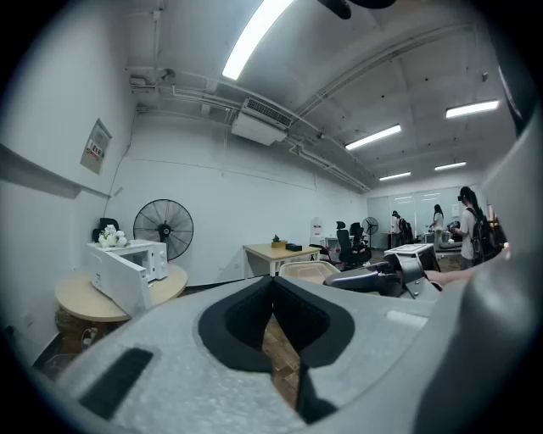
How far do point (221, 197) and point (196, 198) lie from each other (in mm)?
448

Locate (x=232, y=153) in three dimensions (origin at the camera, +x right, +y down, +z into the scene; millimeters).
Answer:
(-791, -1214, 2366)

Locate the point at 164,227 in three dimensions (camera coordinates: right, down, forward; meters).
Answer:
(-1.361, 0.180, 1.342)

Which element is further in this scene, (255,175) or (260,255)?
(255,175)

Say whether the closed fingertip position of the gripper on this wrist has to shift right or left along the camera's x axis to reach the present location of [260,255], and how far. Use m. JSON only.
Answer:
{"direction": "left", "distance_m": 0.178}

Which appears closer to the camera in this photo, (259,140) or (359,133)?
(259,140)

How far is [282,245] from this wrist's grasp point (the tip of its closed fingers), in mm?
2225

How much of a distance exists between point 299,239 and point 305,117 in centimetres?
302.4

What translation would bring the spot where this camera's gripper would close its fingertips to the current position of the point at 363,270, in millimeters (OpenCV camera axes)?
(122, 28, 40)

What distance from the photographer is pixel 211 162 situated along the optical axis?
214.9 cm

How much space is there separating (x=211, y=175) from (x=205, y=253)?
1.387m

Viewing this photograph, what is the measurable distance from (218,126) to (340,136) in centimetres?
315.6

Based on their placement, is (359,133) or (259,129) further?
(359,133)

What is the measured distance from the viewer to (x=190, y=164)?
193.7cm

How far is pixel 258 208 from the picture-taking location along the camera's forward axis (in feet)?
8.656

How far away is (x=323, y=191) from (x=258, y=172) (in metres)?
2.383

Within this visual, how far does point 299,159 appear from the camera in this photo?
11.251 feet

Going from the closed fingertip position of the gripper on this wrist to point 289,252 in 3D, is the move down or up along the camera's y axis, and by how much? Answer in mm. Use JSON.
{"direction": "down", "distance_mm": 531}

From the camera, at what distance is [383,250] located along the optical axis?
177.45 inches

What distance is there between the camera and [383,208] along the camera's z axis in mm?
5003

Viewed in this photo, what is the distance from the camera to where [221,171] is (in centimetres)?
225.1

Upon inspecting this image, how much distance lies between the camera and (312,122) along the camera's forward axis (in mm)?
2682

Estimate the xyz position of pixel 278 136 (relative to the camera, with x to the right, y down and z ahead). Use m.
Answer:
(0.139, -1.524, 2.290)

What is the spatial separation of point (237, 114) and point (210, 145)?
760 mm

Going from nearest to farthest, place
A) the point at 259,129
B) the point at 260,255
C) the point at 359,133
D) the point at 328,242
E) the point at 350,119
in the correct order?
the point at 260,255 < the point at 259,129 < the point at 350,119 < the point at 359,133 < the point at 328,242

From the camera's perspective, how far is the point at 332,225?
4150 millimetres

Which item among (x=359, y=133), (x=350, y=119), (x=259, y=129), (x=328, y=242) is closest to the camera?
(x=259, y=129)
